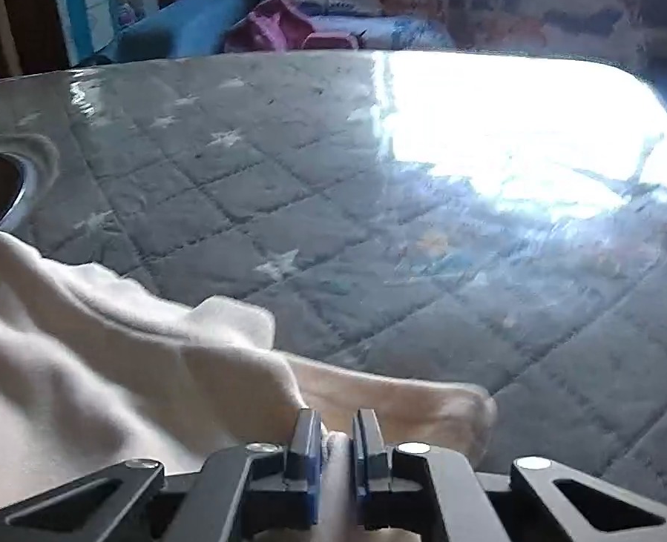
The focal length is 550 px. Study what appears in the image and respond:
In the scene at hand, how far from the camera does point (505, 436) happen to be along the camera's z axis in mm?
184

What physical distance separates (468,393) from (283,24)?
151.6 cm

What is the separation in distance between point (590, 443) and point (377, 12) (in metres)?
1.659

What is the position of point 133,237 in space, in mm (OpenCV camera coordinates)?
(-111, -19, 294)

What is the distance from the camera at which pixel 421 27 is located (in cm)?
153.1

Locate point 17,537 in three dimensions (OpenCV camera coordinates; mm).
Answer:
(-43, 35, 59)

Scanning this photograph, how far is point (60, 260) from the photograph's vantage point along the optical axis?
28.3 centimetres

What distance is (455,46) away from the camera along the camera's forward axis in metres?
1.585

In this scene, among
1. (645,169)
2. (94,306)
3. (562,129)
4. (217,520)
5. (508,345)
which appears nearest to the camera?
(217,520)

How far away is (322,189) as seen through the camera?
323 mm

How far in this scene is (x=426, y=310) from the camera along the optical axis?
0.237 meters

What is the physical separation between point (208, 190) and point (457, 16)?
5.092 feet

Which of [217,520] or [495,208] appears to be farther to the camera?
[495,208]

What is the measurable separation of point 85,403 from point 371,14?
1.679m

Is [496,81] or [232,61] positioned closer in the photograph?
[496,81]

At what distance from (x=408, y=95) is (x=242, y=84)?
0.152 m

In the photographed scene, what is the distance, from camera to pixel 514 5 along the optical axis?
153.1 cm

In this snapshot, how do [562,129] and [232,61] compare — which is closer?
[562,129]

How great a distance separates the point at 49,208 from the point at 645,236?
0.367m

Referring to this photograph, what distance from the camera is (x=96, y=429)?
142 millimetres

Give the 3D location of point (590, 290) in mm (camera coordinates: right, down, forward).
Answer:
(121, 8, 242)

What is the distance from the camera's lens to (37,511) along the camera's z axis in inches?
2.67

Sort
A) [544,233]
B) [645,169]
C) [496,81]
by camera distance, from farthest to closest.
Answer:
[496,81] > [645,169] > [544,233]
